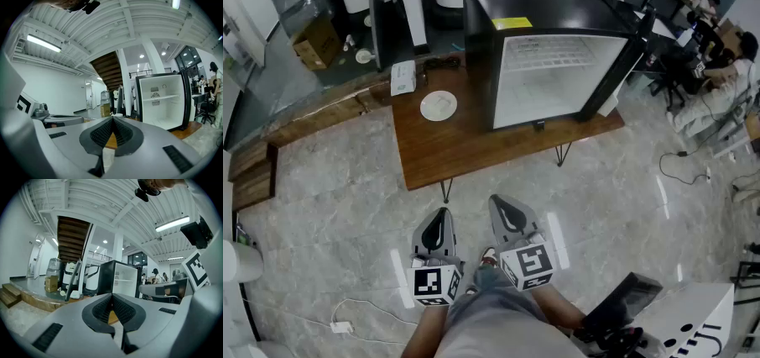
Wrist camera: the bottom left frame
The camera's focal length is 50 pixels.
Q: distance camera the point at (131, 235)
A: approximately 284.9cm
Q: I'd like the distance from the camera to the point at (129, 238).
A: approximately 280.7cm
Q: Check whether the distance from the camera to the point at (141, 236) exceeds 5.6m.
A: nope
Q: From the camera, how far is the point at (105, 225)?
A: approximately 199.0cm
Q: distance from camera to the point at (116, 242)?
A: approximately 224.0cm
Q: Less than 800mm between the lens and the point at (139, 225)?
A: nope
